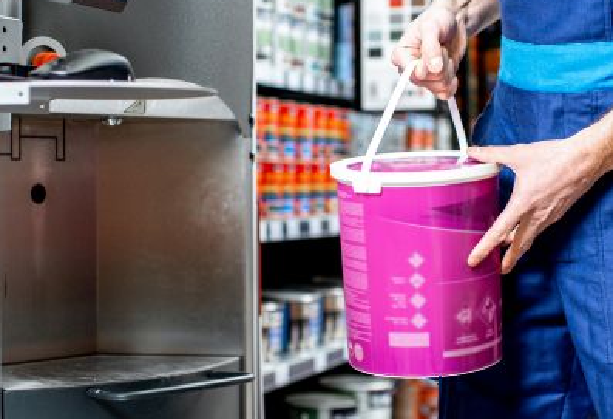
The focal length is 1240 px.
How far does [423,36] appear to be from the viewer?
1.68m

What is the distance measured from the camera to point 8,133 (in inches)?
74.3

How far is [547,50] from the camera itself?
1.57m

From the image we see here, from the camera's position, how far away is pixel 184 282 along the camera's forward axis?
2.00m

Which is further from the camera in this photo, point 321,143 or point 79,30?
point 321,143

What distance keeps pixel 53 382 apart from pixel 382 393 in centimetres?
215

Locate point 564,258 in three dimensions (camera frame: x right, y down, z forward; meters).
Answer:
(0.33, 0.06, 1.59)

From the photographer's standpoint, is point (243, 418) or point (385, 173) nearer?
point (385, 173)

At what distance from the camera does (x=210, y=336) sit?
1.99 metres

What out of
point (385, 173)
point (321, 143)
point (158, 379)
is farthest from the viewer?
point (321, 143)

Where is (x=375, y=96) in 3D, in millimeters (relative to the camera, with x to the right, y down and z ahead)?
(228, -370, 4099)

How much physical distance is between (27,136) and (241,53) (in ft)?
1.33

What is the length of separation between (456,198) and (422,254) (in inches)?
3.1

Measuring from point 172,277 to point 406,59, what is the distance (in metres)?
0.57

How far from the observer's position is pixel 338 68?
3988 millimetres

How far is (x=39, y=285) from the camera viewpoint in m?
1.95

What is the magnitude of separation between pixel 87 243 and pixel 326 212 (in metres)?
1.63

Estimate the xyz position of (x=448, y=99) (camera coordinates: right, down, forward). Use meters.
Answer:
(0.19, -0.15, 1.65)

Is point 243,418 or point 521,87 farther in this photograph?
point 243,418

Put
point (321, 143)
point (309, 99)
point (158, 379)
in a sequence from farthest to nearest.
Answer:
point (309, 99) → point (321, 143) → point (158, 379)

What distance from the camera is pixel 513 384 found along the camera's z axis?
1685 millimetres

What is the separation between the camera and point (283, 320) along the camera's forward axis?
3.35 meters

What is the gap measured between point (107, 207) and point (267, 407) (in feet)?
6.10
